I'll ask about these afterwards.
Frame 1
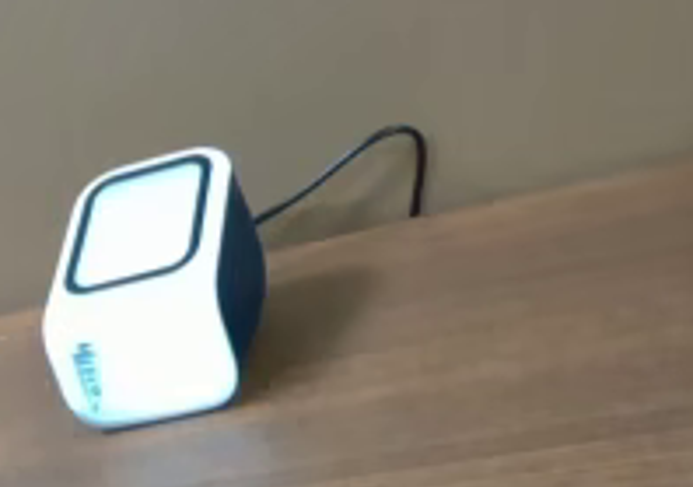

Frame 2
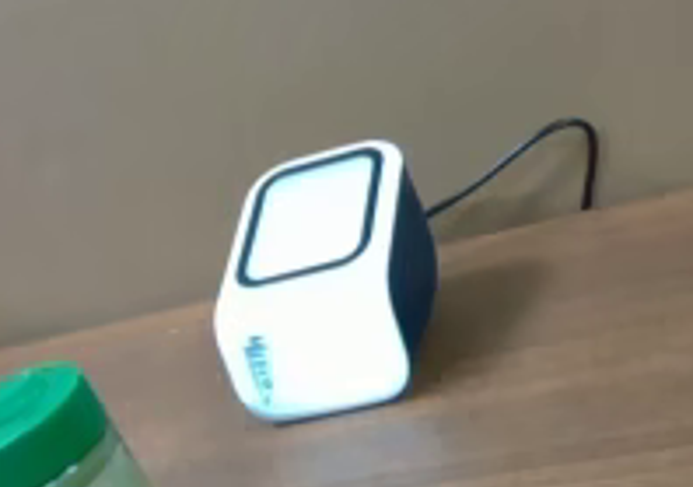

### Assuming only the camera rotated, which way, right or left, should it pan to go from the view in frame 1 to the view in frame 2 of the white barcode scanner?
left

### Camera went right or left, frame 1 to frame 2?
left

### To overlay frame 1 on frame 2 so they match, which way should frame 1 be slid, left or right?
right

